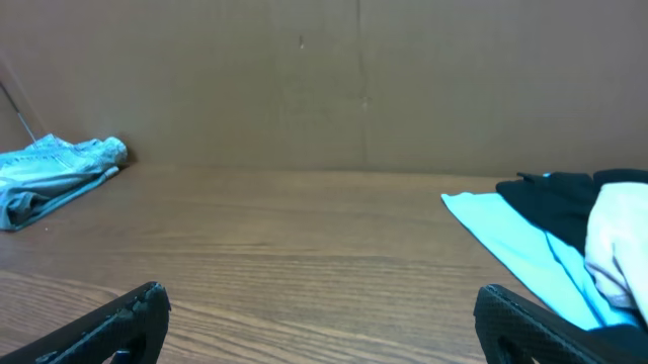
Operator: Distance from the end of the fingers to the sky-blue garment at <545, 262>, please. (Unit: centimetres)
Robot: roughly 37.2 cm
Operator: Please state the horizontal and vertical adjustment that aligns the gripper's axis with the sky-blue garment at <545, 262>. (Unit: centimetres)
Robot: 24.9 cm right, 16.3 cm down
